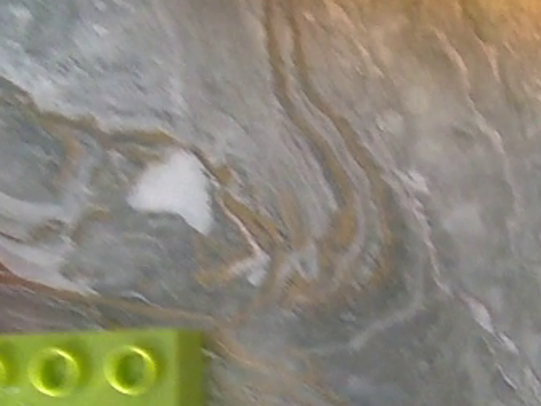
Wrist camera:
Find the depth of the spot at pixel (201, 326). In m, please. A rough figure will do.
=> Estimated at 0.15 m.
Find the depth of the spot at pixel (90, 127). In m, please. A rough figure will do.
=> Estimated at 0.16 m.
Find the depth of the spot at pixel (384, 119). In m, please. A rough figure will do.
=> Estimated at 0.15 m.
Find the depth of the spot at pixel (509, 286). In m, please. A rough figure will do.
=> Estimated at 0.14 m.
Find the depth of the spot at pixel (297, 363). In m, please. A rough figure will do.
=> Estimated at 0.14 m.
